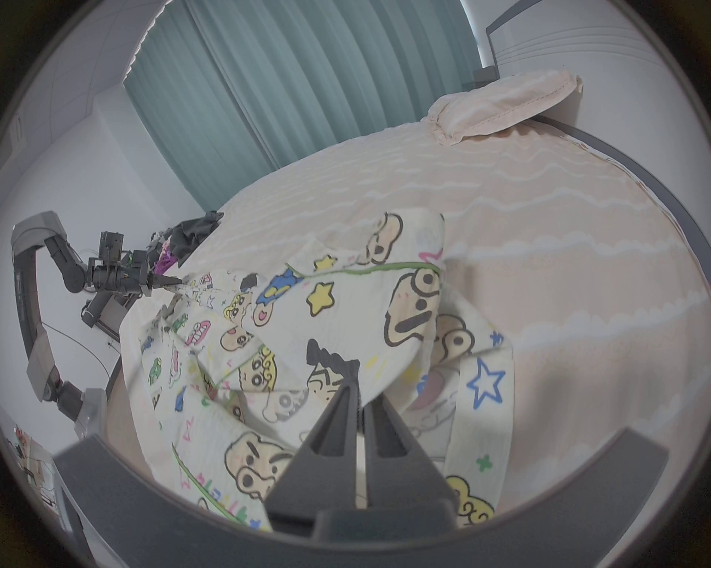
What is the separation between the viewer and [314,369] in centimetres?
10.2

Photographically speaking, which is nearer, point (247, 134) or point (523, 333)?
point (523, 333)

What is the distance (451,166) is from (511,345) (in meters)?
0.301

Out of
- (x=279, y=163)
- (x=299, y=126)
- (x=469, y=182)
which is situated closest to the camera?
(x=469, y=182)

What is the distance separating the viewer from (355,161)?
0.498 metres

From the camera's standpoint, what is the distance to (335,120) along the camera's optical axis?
3.650 ft

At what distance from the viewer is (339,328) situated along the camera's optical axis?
100 mm

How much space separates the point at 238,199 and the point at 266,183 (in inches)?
10.75

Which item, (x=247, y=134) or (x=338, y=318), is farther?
(x=247, y=134)

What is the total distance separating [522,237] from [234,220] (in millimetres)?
782

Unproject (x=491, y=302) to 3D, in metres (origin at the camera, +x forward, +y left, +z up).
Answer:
(0.112, -0.092, -0.012)

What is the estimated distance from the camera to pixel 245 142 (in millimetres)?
1320

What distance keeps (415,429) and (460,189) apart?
259 millimetres

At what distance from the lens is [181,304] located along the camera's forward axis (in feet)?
1.021

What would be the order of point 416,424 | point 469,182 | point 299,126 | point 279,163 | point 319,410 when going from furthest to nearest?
point 279,163
point 299,126
point 469,182
point 319,410
point 416,424

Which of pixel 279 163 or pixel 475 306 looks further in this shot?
pixel 279 163

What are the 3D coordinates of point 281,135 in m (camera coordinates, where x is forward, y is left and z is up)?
(1.252, 0.597, 1.212)

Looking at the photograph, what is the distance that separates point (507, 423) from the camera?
0.066 meters

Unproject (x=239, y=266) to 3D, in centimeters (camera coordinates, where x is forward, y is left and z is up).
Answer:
(30.1, 20.2, 3.1)

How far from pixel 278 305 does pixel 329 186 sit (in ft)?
1.189

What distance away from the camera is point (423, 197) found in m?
0.226

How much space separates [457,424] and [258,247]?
1.180 ft

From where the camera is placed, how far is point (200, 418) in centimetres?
9.6
